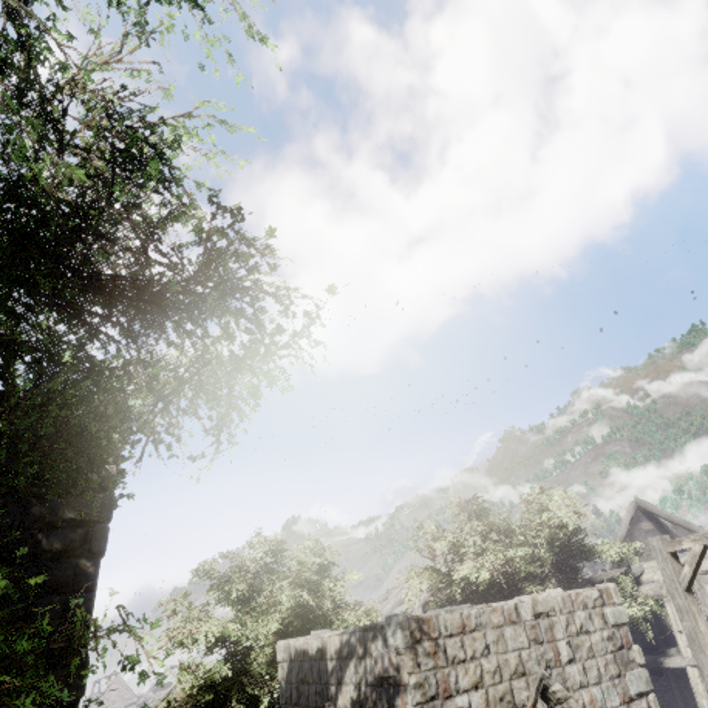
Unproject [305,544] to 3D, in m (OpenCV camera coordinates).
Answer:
(-1.80, 7.24, 20.22)

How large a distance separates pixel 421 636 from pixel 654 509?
76.2 ft

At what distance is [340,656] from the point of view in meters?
10.7

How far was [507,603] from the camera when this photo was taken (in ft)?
33.8

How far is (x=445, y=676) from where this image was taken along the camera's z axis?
9.05 m

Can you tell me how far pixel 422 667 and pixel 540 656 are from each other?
8.98 feet

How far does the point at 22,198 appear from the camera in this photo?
9.41 ft

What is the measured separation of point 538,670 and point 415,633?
2.81 metres

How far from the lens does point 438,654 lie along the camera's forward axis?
9.16 m

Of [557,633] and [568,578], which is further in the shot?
[568,578]

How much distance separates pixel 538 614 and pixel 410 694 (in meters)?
3.38

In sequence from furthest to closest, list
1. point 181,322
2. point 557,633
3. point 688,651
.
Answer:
1. point 688,651
2. point 557,633
3. point 181,322

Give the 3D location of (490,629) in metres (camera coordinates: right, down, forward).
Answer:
(2.64, 5.15, 9.84)

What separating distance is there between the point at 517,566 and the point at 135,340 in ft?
58.4

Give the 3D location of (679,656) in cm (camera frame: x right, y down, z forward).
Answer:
(1186, 1080, 1846)

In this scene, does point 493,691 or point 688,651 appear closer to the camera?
point 493,691

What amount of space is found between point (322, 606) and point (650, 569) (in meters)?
14.6

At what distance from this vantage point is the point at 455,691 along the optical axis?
29.5ft

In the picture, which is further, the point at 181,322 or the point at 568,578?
the point at 568,578

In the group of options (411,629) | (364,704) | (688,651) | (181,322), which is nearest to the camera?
(181,322)

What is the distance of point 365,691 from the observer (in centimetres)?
974

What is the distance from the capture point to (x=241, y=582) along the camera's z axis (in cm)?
1813

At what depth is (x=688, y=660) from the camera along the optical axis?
17.8 metres
